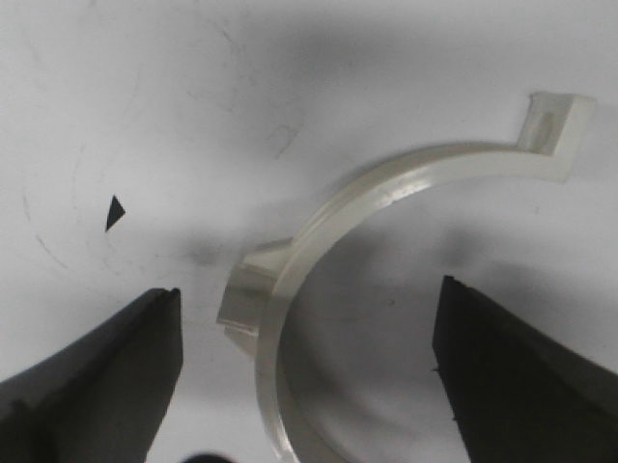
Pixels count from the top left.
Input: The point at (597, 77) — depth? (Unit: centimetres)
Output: Maybe 13.2 centimetres.
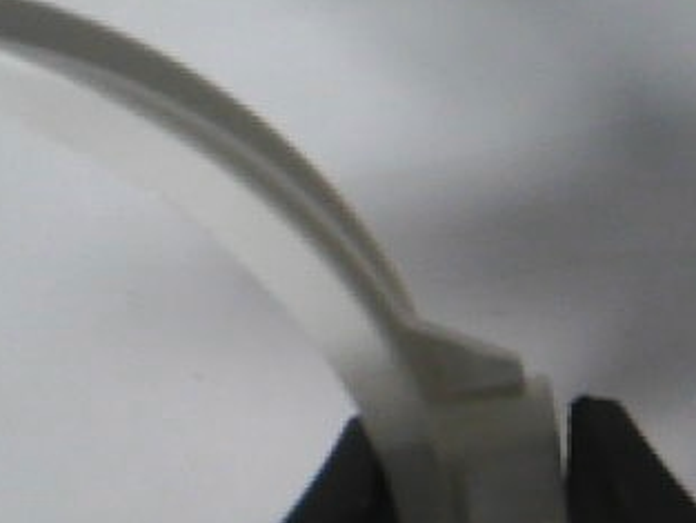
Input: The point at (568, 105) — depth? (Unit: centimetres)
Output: Maybe 18.5 centimetres.
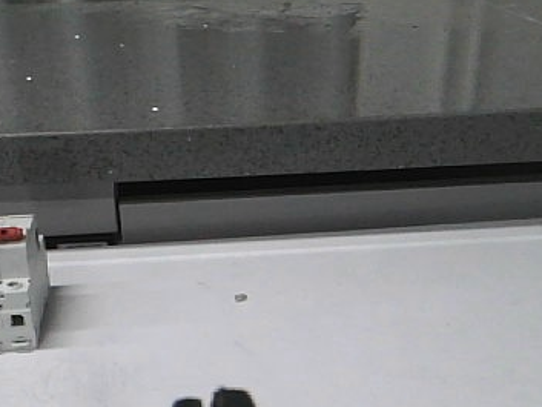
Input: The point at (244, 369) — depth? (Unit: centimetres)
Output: Maybe 43.6 centimetres.
